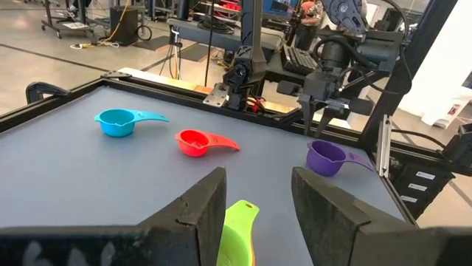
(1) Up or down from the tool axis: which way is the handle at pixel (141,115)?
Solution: Down
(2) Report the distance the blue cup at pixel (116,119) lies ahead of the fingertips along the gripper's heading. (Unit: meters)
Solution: About 0.355 m
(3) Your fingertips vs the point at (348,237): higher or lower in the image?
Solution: Higher
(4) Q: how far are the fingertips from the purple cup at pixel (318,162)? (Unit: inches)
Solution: About 15.6 in
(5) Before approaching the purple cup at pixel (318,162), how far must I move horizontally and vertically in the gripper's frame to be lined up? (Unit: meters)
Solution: Right 0.149 m, down 0.157 m
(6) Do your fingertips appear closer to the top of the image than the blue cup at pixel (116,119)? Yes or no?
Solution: No
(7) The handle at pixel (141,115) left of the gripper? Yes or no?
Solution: Yes
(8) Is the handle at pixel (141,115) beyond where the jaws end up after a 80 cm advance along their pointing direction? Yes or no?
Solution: No
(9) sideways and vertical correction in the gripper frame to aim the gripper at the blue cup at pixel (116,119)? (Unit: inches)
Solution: Left 9.9 in, down 3.0 in
